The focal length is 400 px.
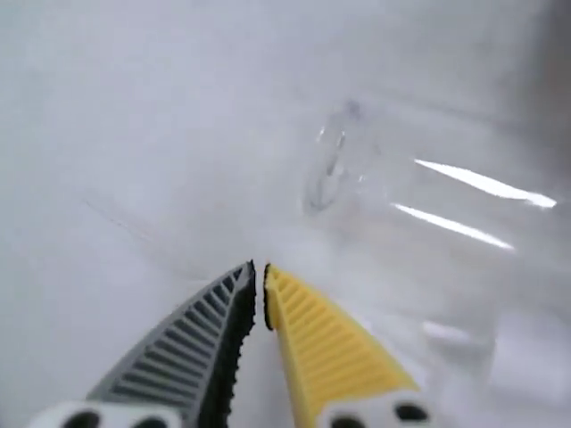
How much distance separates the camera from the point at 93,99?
21.3 cm

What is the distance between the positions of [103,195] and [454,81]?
176mm

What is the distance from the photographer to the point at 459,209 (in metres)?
0.125

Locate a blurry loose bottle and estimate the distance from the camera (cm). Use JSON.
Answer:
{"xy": [335, 164], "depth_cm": 14.5}

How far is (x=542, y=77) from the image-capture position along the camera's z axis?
11.3cm

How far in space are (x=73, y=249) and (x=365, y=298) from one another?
0.172 meters

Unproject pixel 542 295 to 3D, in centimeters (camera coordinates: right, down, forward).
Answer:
(7.3, 2.3, 11.6)

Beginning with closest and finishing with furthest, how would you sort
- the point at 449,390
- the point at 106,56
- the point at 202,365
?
the point at 202,365
the point at 449,390
the point at 106,56

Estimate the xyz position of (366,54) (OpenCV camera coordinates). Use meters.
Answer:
(0.027, -0.055, 0.138)

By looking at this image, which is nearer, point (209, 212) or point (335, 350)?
point (335, 350)

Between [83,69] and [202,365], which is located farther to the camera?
[83,69]

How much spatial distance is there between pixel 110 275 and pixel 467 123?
0.184m

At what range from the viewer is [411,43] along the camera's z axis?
0.130m

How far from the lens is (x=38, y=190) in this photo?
0.801 feet

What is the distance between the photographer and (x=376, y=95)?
0.137 meters

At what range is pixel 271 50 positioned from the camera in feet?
0.515

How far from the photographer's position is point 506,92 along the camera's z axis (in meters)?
0.118

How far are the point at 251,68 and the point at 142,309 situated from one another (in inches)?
5.03
